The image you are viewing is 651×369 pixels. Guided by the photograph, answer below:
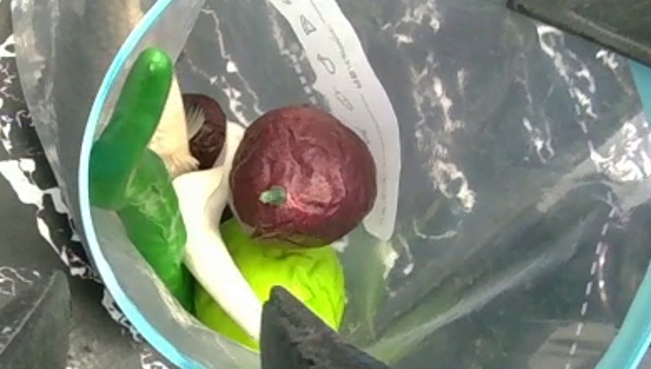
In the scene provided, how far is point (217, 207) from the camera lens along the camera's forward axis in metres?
0.30

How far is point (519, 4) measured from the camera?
188mm

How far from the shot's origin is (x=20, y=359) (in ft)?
0.33

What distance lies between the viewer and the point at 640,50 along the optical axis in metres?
0.19

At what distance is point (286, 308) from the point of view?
12.6 cm

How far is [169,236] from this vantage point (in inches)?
10.64

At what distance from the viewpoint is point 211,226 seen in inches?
11.51

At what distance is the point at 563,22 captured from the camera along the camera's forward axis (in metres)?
0.19

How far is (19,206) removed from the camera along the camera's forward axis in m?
0.33
